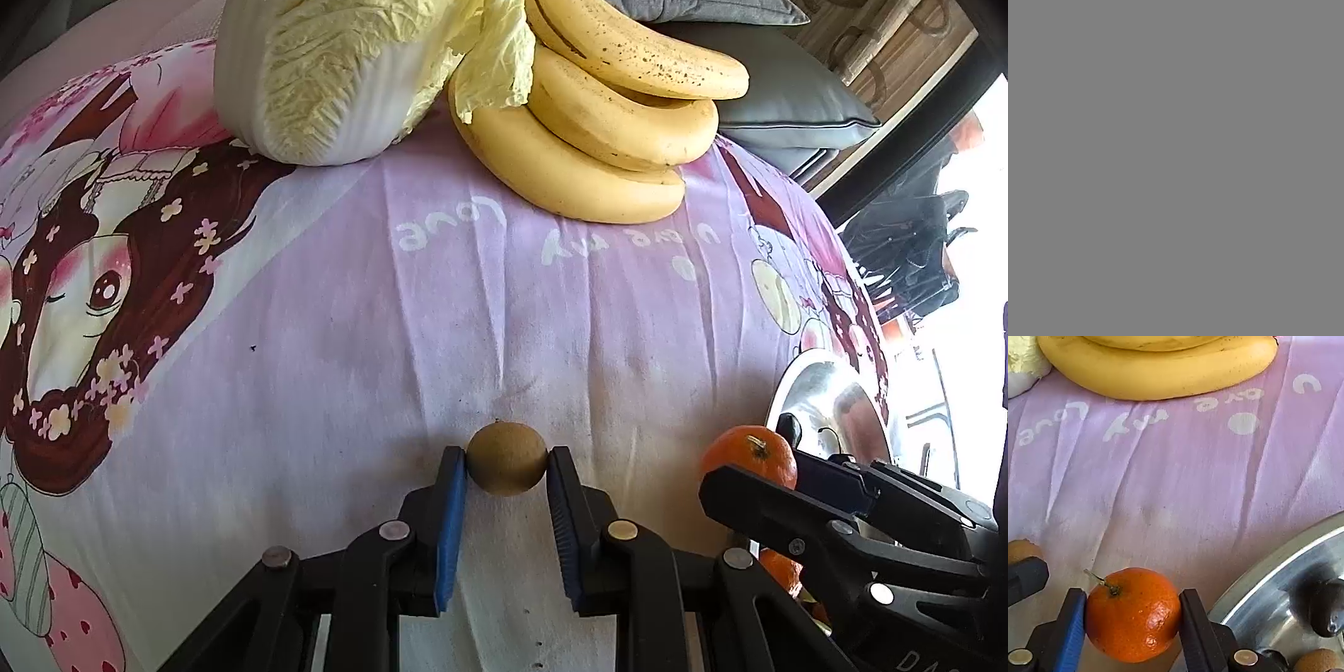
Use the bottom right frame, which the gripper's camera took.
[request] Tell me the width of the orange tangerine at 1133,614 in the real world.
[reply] Just about 1.3 inches.
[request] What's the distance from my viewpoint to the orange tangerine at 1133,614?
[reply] Estimated at 4.1 inches.
